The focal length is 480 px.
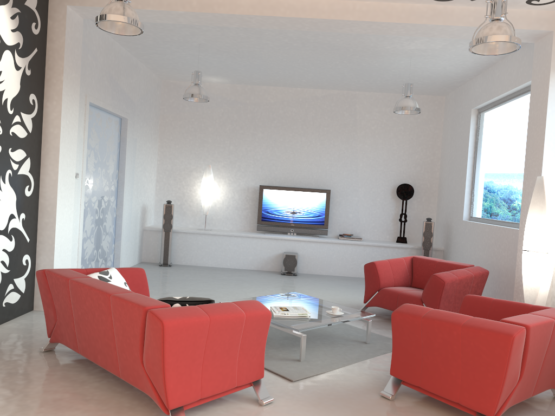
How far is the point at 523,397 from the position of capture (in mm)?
3238

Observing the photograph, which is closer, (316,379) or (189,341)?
(189,341)

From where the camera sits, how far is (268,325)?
337 cm

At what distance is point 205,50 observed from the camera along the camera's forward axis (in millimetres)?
7157

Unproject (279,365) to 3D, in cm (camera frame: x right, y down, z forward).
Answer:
(2, 132, 403)

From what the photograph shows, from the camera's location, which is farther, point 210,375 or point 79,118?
point 79,118

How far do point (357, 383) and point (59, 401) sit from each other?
216cm

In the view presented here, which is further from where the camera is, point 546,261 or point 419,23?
point 419,23

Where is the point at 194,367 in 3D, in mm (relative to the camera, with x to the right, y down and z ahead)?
(-508, 975, 2936)

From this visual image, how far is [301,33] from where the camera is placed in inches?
241

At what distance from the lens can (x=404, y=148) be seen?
30.4ft

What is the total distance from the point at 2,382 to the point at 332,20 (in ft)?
14.5

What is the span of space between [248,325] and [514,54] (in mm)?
5314

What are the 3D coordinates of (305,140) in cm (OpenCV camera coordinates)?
(55, -132, 935)

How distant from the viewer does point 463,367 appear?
124 inches

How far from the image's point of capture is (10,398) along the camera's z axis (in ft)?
10.3

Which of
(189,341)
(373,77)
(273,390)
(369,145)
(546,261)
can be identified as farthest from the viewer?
(369,145)

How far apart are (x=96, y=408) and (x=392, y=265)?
13.1ft

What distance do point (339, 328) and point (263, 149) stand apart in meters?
4.89

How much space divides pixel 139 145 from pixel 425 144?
5.34 meters

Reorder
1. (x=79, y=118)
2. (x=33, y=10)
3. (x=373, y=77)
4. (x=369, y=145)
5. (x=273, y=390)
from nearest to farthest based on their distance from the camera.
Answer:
(x=273, y=390) < (x=33, y=10) < (x=79, y=118) < (x=373, y=77) < (x=369, y=145)

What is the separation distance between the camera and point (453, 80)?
8.01 meters

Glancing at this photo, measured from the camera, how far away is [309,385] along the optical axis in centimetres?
367
